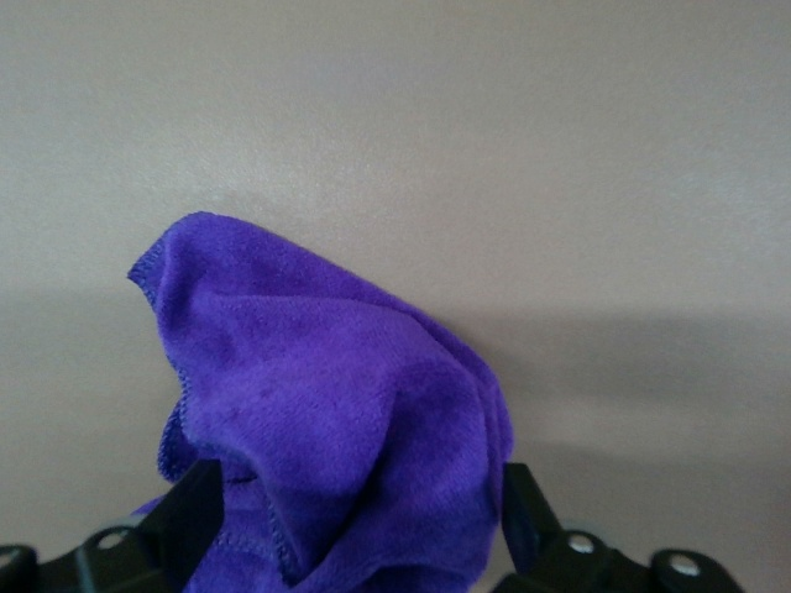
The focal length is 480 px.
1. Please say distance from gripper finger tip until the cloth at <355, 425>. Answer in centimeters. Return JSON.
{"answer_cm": 3}
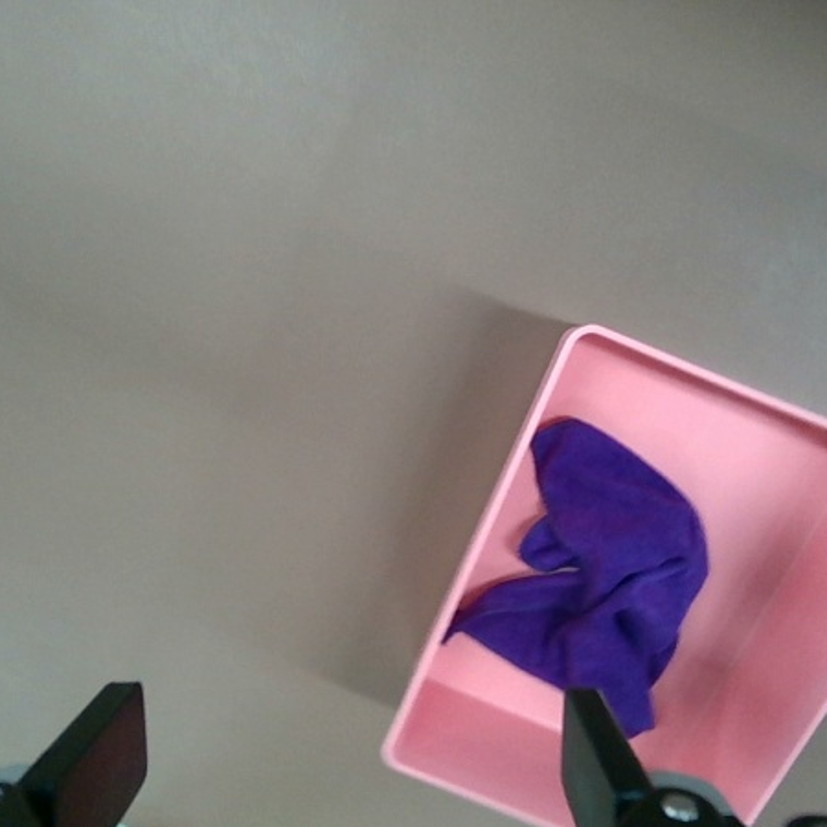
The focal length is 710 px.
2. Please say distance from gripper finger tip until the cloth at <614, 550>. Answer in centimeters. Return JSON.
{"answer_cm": 34}
